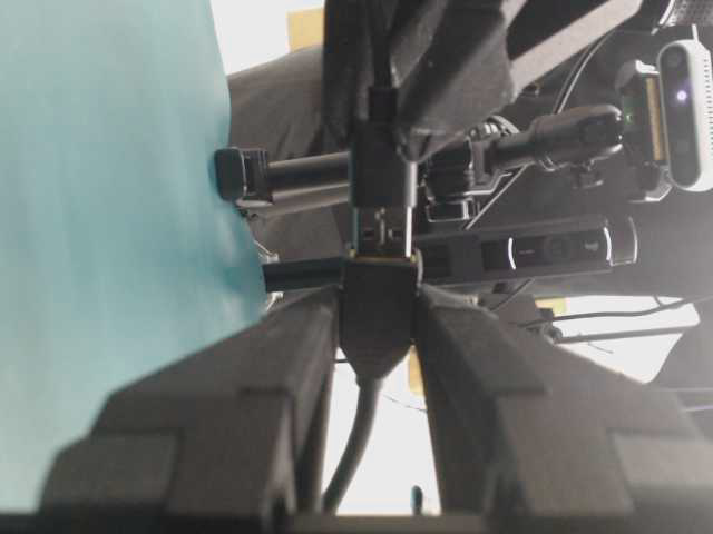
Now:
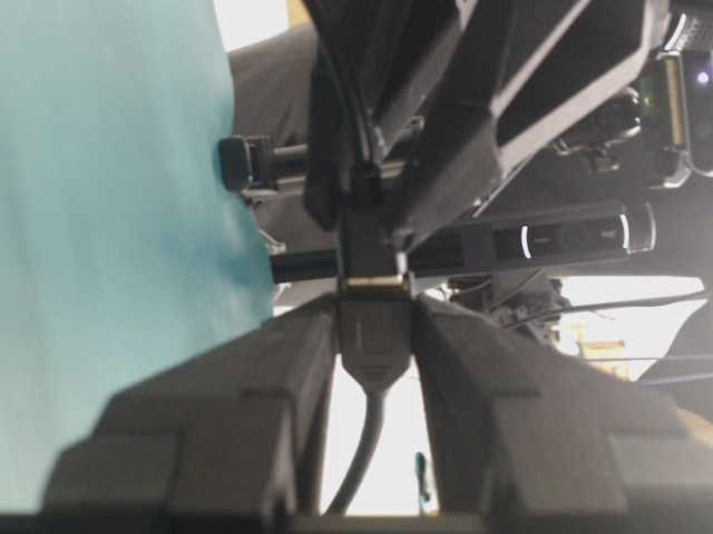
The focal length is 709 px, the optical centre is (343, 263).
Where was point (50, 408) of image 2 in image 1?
[44, 401]
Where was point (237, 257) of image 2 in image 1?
[231, 266]
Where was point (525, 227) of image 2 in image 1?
[511, 239]
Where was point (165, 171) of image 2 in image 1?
[161, 179]
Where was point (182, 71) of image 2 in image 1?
[180, 84]
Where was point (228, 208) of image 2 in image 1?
[223, 218]
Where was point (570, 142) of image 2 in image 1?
[556, 161]
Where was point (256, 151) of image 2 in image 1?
[252, 163]
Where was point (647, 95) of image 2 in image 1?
[629, 112]
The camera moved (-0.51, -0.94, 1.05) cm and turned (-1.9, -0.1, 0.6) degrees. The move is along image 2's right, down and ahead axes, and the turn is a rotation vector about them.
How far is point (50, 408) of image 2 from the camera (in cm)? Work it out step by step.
Same point in image 1: (44, 401)
Lens distortion: small
Corrected for the turn = (44, 401) rotated by (1.9, 0.1, -0.6) degrees = (49, 380)
Parallax in y = 380 - 408 = -28 px
Pixels from centre = 380 - 263 = 117 px
Depth = (focal length · move down - pixels from centre · move ahead) / parallax = (709 · (-0.94) - 117 · 1.05) / (-28) = (-666.46 - 122.85) / (-28) = -789.31 / (-28) = 28.2 cm
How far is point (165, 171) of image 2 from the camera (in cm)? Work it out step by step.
Same point in image 1: (161, 179)
Lens distortion: small
Corrected for the turn = (161, 179) rotated by (1.9, 0.1, -0.6) degrees = (161, 157)
Parallax in y = 157 - 171 = -14 px
Pixels from centre = 157 - 263 = -106 px
Depth = (focal length · move down - pixels from centre · move ahead) / parallax = (709 · (-0.94) - (-106) · 1.05) / (-14) = (-666.46 - (-111.3)) / (-14) = -555.16 / (-14) = 39.7 cm
